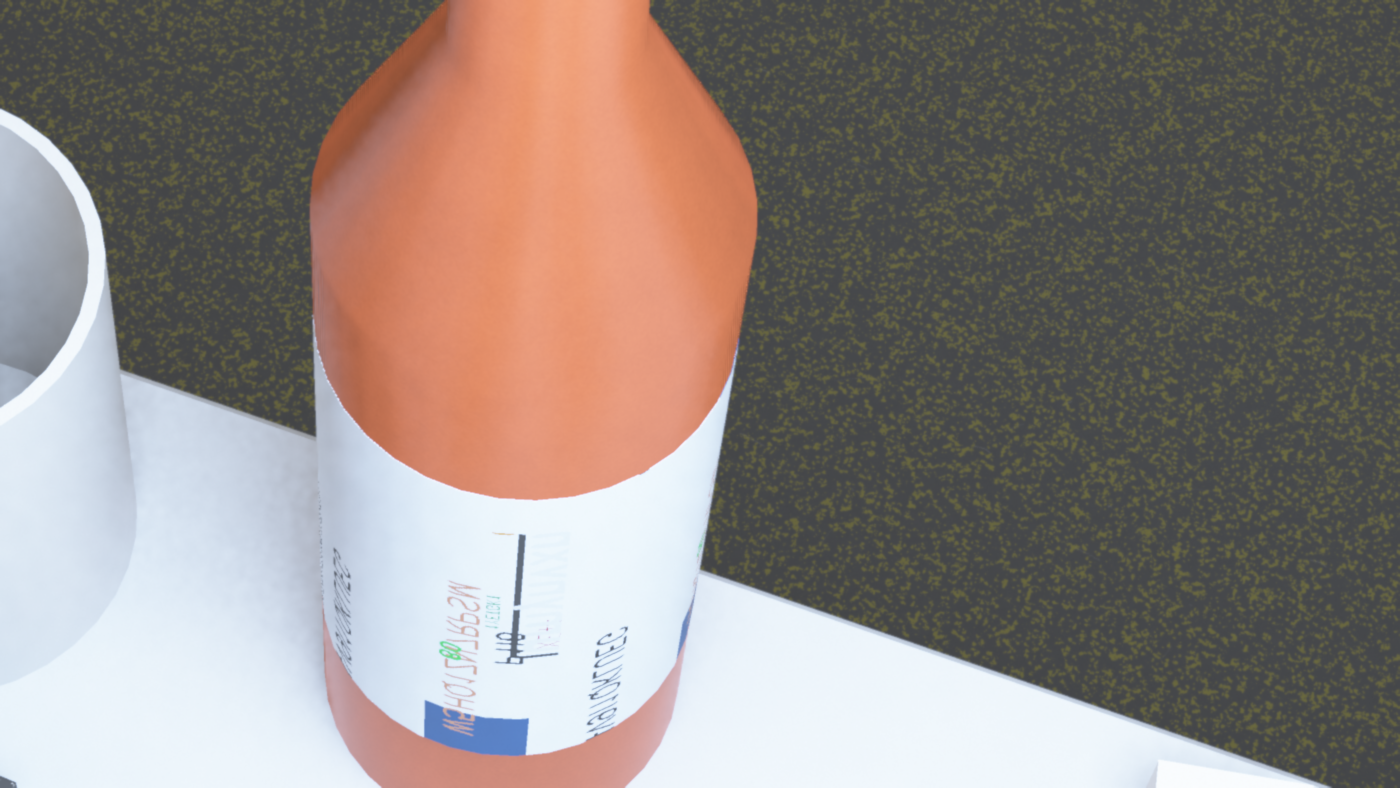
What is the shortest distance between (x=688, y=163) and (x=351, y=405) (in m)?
0.082

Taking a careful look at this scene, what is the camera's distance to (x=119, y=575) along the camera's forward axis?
2.538ft

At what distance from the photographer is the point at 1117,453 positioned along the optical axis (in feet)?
5.560

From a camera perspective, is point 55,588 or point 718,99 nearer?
point 55,588

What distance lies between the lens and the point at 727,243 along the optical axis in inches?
23.69

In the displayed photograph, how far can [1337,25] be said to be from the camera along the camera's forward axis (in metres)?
1.826

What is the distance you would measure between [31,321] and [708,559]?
89.4 cm

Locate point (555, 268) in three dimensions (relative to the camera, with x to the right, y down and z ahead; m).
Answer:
(-0.023, -0.020, 0.579)

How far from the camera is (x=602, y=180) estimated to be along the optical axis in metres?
0.571

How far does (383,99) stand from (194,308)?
1123mm

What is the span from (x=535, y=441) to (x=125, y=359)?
1.098 m

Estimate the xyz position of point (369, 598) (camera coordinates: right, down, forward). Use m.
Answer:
(-0.063, 0.039, 0.685)

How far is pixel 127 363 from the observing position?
167.7 cm

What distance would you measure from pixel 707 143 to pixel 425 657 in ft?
0.470

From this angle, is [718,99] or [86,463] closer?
[86,463]

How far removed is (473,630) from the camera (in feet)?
2.207

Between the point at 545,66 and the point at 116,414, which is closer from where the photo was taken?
the point at 545,66

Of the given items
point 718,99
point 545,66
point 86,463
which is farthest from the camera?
point 718,99

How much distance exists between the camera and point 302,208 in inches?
67.95

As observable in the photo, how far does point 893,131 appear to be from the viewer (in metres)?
1.774

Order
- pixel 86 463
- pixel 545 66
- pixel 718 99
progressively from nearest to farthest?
pixel 545 66
pixel 86 463
pixel 718 99

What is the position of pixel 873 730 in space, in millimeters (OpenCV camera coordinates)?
(37, 72, 774)

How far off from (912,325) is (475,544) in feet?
3.573
